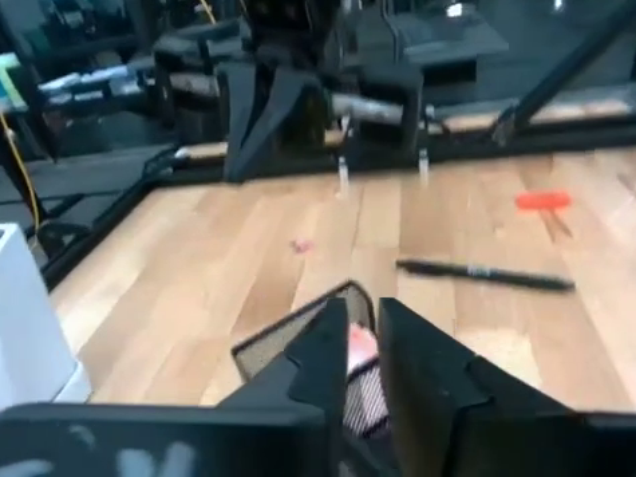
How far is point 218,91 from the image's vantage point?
316mm

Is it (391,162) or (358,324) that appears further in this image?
(391,162)

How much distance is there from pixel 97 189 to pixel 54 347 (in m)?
3.024

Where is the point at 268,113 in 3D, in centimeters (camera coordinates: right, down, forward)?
(-3.1, -7.9, 27.4)

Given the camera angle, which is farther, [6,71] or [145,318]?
[6,71]

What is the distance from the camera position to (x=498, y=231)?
0.437 m

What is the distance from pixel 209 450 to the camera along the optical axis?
0.117 ft

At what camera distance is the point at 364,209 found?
0.521m

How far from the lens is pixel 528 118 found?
54.1 cm

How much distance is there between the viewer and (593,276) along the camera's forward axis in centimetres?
36.1

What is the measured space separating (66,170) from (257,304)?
367.4 cm

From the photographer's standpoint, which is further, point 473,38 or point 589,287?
point 473,38

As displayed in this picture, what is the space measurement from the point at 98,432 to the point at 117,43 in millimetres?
3553

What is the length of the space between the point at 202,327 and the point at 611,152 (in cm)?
52.8

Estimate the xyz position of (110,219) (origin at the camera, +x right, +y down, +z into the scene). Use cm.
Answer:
(-28.6, -2.7, 59.0)

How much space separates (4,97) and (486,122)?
2.236 m

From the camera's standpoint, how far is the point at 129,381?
346mm

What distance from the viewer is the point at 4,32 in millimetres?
3064

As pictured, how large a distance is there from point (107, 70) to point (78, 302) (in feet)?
6.361

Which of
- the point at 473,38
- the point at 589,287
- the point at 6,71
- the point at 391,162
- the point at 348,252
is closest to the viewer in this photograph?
the point at 589,287

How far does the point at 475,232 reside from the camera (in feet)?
1.450

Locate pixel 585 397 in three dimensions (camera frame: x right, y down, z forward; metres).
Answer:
(0.168, 0.100, 0.272)

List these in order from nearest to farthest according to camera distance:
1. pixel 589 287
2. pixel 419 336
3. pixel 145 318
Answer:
pixel 419 336, pixel 589 287, pixel 145 318
